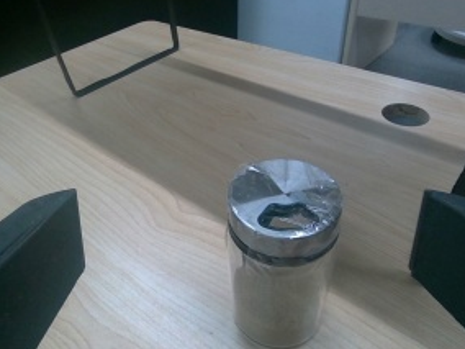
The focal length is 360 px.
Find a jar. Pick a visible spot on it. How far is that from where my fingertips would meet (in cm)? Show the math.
Where the fingertips would meet: at (242, 200), depth ~ 11.2 cm
Jar: at (282, 253), depth ~ 19.2 cm
Ahead = object depth - fingertip depth = 19.2 - 11.2 = 8.0 cm
Right of the fingertips ~ 2.8 cm
Down from the fingertips ~ 3.3 cm
Straight-line distance = sqrt(ahead**2 + right**2 + down**2) = sqrt(8.0**2 + 2.8**2 + 3.3**2) = 9.1 cm
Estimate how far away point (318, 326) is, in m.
0.255
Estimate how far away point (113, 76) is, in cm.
65.3
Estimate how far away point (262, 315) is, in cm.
23.3
